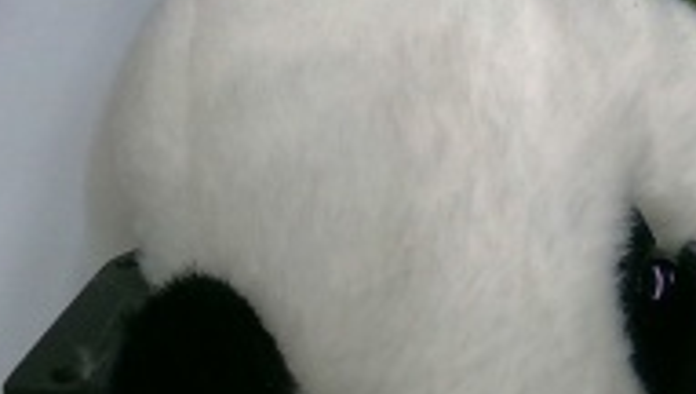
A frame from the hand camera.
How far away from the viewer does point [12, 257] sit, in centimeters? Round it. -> Looking through the camera, point [12, 257] is about 22 centimeters away.
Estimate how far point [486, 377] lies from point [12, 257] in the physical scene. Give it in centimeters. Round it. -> Point [12, 257] and point [486, 377] sit about 18 centimeters from each other.
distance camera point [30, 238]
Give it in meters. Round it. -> Point [30, 238] sits 0.22 meters from the camera.
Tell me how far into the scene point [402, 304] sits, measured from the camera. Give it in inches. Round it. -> Point [402, 304] is at a depth of 3 inches.
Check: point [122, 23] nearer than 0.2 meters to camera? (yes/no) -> no
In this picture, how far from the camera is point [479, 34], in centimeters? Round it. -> From where the picture was taken, point [479, 34] is about 11 centimeters away.
